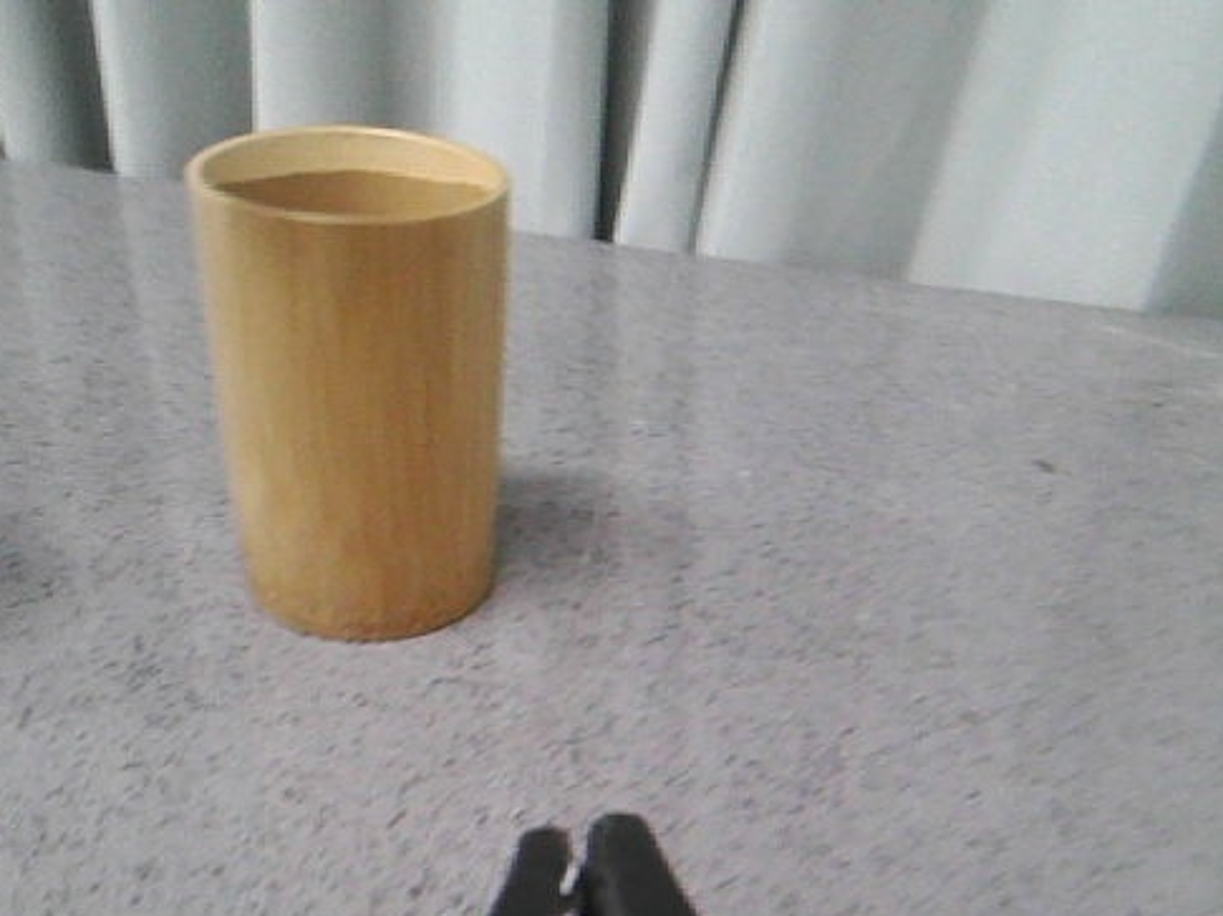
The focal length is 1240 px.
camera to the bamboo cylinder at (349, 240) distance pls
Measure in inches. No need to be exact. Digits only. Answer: 12
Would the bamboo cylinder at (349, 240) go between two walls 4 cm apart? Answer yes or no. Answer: No.
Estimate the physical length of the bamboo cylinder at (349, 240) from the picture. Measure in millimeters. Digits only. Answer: 143
